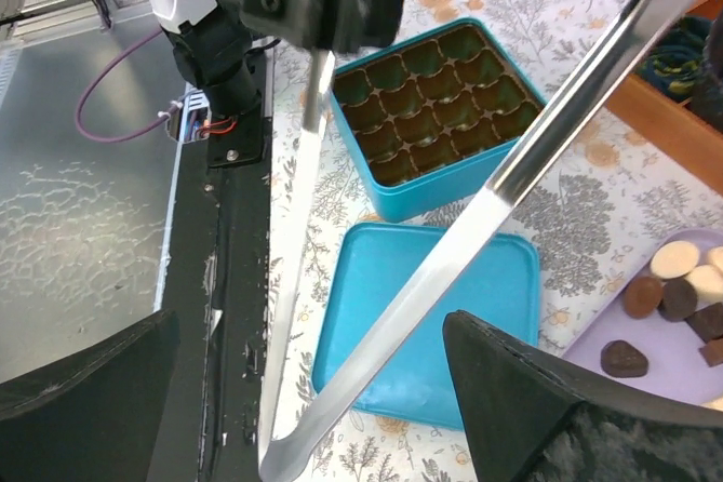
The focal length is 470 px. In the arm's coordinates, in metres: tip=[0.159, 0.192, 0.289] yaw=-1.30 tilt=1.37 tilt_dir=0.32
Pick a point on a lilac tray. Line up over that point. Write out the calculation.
Lilac tray: pixel (680, 378)
Where the gripper would land: (393, 440)
Offset right in the picture ≈ 0.226 m
Offset up in the picture ≈ 0.037 m
Picture right, in the arm's axes = (cos(yaw), sin(yaw)) = (cos(-1.30), sin(-1.30)) = (0.267, -0.964)
Picture up, in the arm's axes = (-sin(yaw), cos(yaw)) = (0.964, 0.267)
Move = offset right × picture right + offset up × picture up = 0.226 × (0.267, -0.964) + 0.037 × (0.964, 0.267) = (0.096, -0.208) m
Goal = tip + move = (0.159, 0.192) + (0.096, -0.208) = (0.255, -0.016) m
Distance to move = √(0.096² + (-0.208)²) = 0.229 m
Lined up before the move (within 0.02 m)? 0.229 ≥ 0.02, so no
